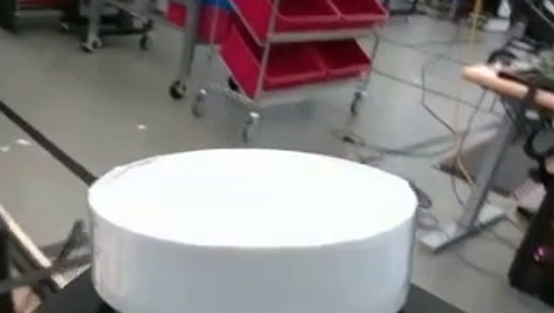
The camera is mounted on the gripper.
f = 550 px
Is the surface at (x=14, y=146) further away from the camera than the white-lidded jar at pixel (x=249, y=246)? Yes
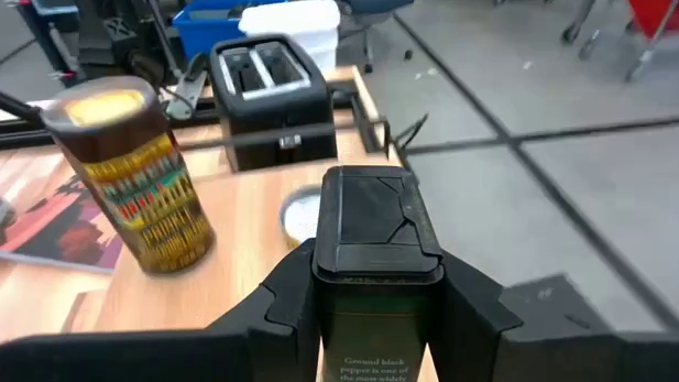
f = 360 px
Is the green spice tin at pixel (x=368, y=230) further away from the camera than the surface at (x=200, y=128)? No
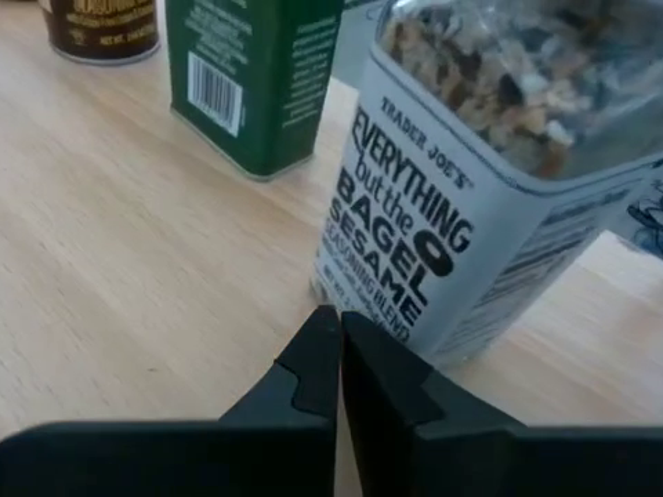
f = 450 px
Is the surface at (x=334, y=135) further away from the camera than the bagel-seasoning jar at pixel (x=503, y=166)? Yes
